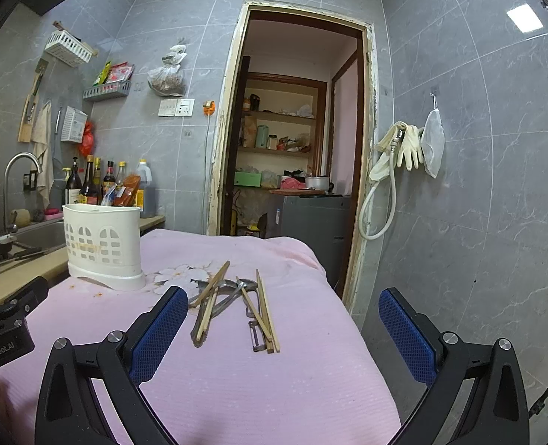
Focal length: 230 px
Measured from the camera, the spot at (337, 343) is 23.4cm away.
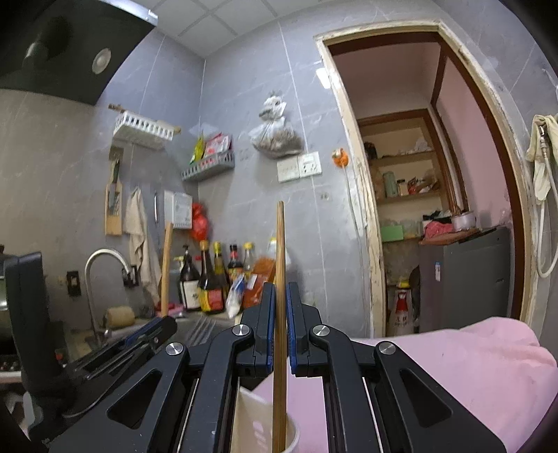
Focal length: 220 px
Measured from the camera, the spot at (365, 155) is 70.7cm away.
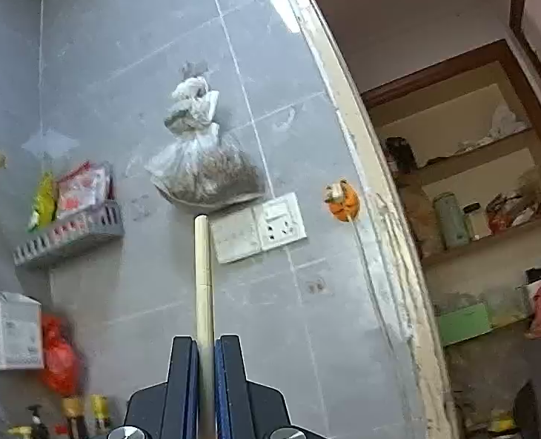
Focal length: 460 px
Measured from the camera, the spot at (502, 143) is 189.8cm away.
